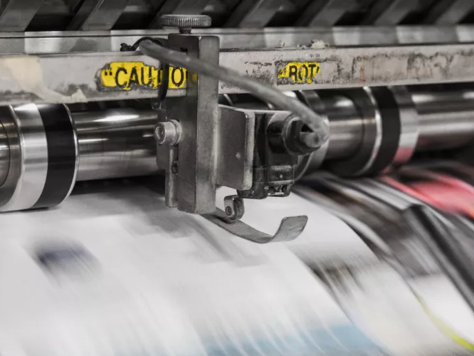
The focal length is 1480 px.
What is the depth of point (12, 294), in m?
1.025
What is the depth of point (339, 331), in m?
1.082
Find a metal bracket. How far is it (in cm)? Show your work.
Pixel: (224, 149)
Opposite edges: (170, 18), (269, 240)
Size in pixels = sqrt((269 - 170)**2 + (240 - 18)**2) = 243 px
Real size ~ 17.5 cm
Distance = focal length * real size / size in pixels = 1480 * 17.5 / 243 = 106.6 cm
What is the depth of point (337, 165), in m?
1.328
